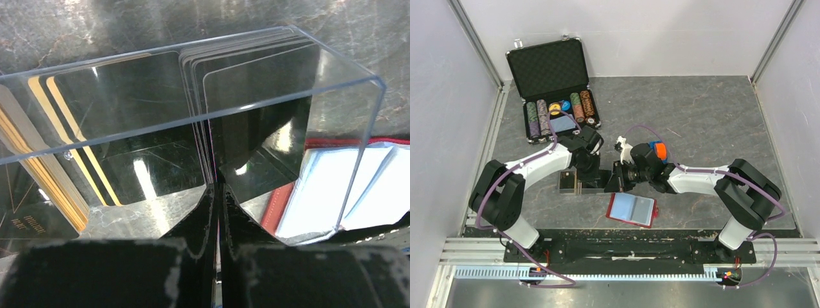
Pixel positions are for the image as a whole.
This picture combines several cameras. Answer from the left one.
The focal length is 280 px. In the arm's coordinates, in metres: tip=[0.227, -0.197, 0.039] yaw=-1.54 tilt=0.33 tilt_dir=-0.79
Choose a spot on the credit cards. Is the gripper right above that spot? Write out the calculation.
Credit cards: pixel (30, 167)
Spot straight below the gripper: (210, 162)
Error right in the image ~ -0.096 m
Error up in the image ~ 0.011 m
Image right, in the arm's axes = (cos(yaw), sin(yaw)) = (cos(-1.54), sin(-1.54)) = (0.031, -1.000)
Image up, in the arm's axes = (-sin(yaw), cos(yaw)) = (1.000, 0.031)
Move = error right * image right + error up * image up = -0.096 * (0.031, -1.000) + 0.011 * (1.000, 0.031) = (0.008, 0.096) m
Goal = tip + move = (0.227, -0.197) + (0.008, 0.096) = (0.235, -0.101) m
Distance to move = sqrt(0.008**2 + 0.096**2) = 0.096 m
Lined up (within 0.02 m)? 0.096 >= 0.02, so no
